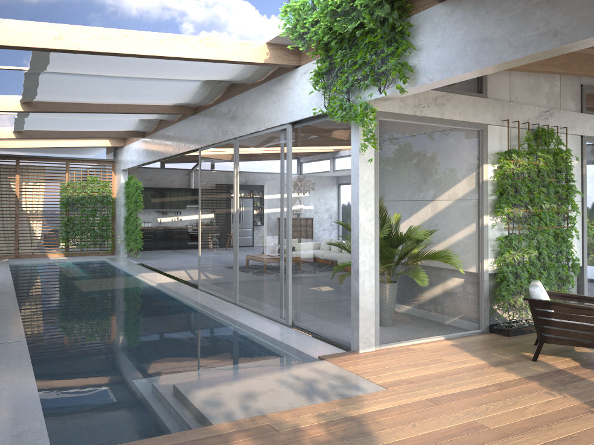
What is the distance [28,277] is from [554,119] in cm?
1126

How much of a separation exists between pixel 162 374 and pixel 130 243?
11015mm

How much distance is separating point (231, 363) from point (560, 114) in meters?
5.61

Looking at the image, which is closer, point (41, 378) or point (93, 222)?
point (41, 378)

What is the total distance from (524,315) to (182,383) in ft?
15.8

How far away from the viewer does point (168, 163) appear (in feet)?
66.0

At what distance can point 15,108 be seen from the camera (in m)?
9.01

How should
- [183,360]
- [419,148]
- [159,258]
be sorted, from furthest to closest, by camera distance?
[159,258], [419,148], [183,360]

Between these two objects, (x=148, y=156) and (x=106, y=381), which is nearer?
(x=106, y=381)

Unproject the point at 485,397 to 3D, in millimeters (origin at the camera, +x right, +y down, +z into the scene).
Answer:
(1578, 1466, 4482)

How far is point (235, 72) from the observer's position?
7.49 m

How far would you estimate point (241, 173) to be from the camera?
337 inches

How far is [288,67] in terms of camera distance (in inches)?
282

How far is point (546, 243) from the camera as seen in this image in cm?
710

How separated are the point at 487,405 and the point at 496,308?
278 centimetres

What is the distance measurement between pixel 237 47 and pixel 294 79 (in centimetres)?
91

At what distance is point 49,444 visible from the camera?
3585 millimetres

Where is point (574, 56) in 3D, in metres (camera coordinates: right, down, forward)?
(3.55, -2.12, 6.83)

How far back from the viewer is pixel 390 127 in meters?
6.05

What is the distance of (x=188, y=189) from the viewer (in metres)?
20.1

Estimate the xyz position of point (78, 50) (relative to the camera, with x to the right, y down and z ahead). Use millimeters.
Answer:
(-2283, -1792, 5579)

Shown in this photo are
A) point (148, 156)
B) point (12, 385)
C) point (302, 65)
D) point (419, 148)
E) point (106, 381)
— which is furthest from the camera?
point (148, 156)

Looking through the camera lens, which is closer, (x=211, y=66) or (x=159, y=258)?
(x=211, y=66)
